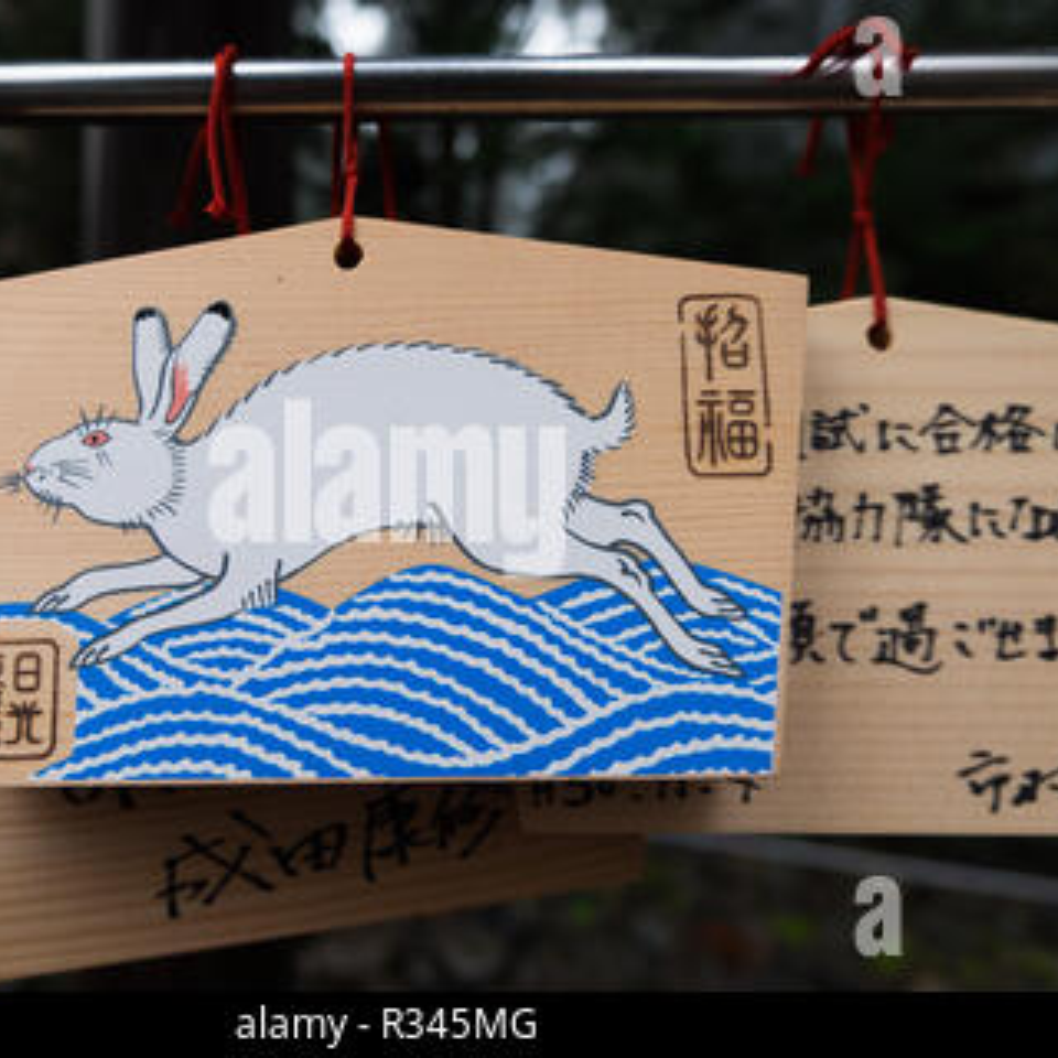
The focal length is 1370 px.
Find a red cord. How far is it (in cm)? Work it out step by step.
Position in the image: (857, 166)
Edge pixels: (848, 28), (877, 345)
Apparent size = sqrt((877 - 848)^2 + (345 - 28)^2) = 318 px
True size ≈ 5.3 cm
Distance from the camera = focal length * true size / apparent size = 1370 * 5.3 / 318 = 22.8 cm
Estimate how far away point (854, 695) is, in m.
0.22
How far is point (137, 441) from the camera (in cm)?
21.1
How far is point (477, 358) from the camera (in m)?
0.21
